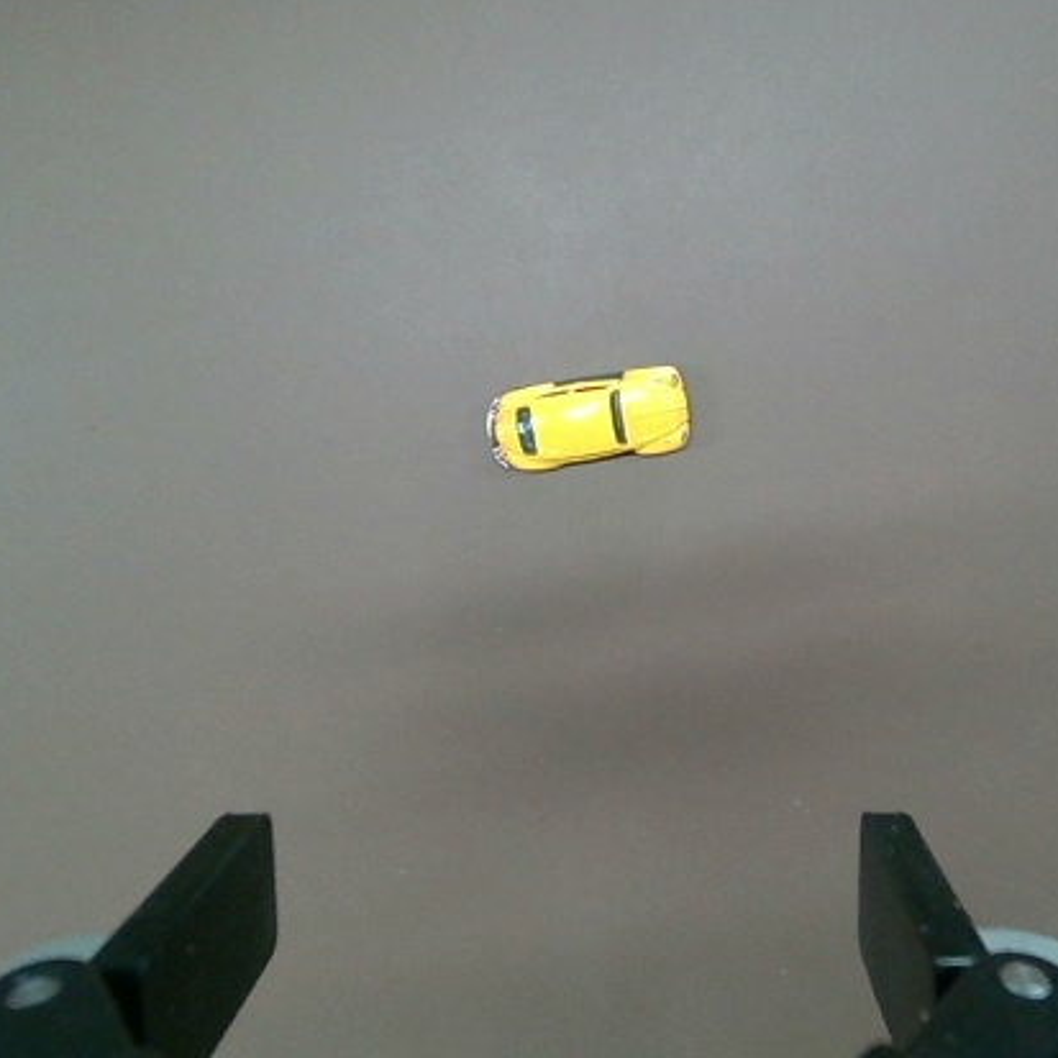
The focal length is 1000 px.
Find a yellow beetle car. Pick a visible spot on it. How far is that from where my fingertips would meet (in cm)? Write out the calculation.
Where the fingertips would meet: pixel (570, 829), depth ≈ 16.4 cm
Yellow beetle car: pixel (559, 423), depth ≈ 53.3 cm
Ahead = object depth - fingertip depth = 53.3 - 16.4 = 36.9 cm
Right of the fingertips ≈ -2.9 cm
Down from the fingertips ≈ -7.8 cm
Total distance = √(ahead² + right² + down²) = √(36.9² + (-2.9)² + (-7.8)²) = 37.8 cm
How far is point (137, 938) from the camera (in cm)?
11.6
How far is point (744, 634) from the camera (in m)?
0.574
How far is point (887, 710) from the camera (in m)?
0.578
